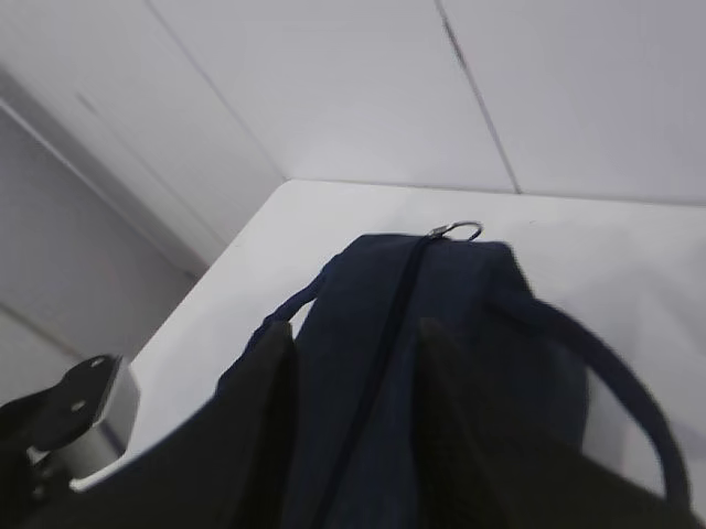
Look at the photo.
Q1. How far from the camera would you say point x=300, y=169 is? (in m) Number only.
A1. 0.818

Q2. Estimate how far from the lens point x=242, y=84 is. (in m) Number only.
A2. 0.716

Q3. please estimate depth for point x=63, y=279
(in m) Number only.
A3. 1.422

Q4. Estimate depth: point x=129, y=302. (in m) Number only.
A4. 1.570

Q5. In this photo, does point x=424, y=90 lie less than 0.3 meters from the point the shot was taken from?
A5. no

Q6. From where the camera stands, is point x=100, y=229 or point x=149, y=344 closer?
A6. point x=149, y=344

